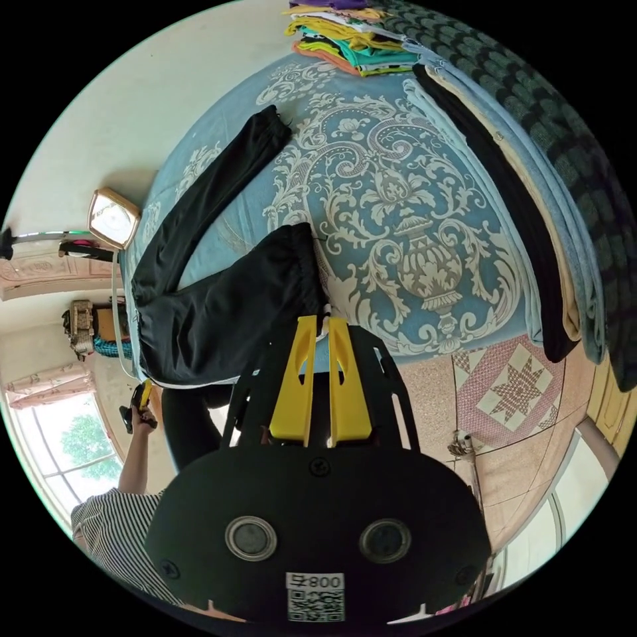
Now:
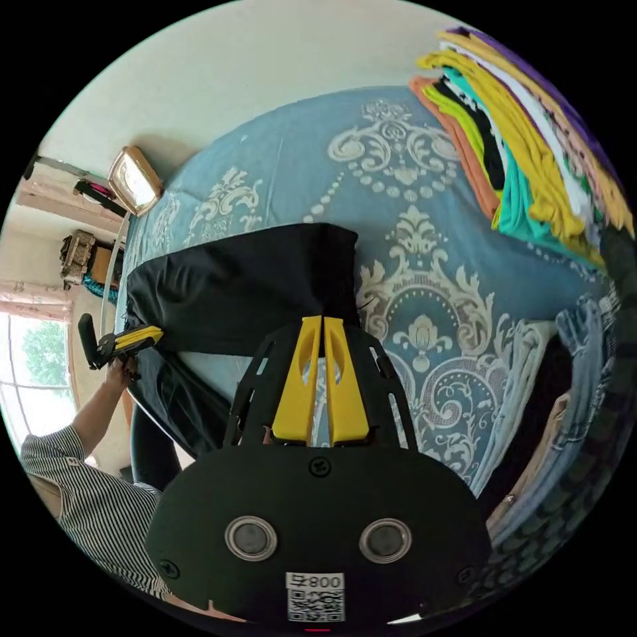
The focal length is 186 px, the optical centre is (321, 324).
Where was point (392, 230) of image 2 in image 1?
[306, 107]
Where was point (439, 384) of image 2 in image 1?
[378, 138]
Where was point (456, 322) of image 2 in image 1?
[366, 112]
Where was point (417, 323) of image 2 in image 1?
[340, 124]
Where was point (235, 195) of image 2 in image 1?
[201, 161]
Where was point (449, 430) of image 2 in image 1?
[412, 157]
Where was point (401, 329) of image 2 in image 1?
[332, 131]
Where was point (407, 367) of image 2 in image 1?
[348, 142]
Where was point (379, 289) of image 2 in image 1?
[309, 127]
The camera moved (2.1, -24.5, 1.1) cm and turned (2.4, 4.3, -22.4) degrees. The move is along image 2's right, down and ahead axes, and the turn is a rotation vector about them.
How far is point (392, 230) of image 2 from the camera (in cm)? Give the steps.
Same point in image 1: (306, 107)
Lens distortion: too large to triangulate
Depth: about 19.3 cm
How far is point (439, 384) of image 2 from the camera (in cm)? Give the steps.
Same point in image 1: (378, 138)
Lens distortion: too large to triangulate
Depth: about 16.2 cm
